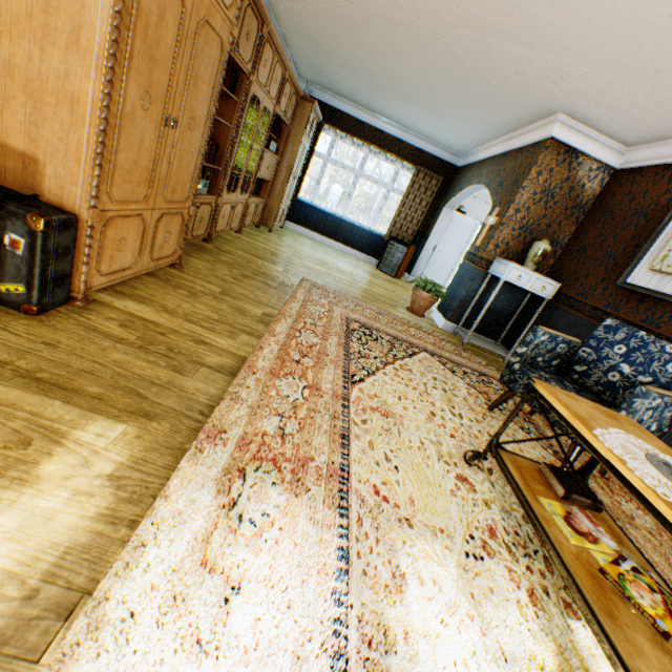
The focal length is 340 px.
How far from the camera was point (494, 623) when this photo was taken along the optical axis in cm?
130

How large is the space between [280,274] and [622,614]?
4.26 m

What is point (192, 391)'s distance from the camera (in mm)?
1829

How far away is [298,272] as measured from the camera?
512cm

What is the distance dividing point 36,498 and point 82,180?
1.61 metres

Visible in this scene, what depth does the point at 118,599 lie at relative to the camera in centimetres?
92

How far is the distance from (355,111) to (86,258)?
7882 mm

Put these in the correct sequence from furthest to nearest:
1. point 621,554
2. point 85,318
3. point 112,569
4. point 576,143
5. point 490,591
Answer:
point 576,143 > point 85,318 > point 621,554 > point 490,591 > point 112,569

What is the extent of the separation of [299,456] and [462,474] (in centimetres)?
108

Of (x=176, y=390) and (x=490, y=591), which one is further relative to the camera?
(x=176, y=390)

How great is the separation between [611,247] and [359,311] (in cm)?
322

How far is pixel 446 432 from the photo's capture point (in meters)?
2.47

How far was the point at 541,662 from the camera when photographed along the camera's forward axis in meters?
1.22

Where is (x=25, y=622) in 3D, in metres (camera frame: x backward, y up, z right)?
(-0.84, -0.71, -0.77)

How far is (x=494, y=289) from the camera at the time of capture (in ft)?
17.4

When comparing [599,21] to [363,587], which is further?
[599,21]

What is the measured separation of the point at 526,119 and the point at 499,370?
143 inches

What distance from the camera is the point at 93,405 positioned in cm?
149

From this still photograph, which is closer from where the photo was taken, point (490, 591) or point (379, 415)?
point (490, 591)

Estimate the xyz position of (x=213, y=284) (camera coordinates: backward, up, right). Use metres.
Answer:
(-3.33, 0.51, -1.21)

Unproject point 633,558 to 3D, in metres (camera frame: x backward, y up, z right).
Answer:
(-1.62, -1.07, 1.44)

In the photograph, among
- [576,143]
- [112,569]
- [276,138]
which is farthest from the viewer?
[276,138]

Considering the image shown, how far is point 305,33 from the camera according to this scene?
5.26m
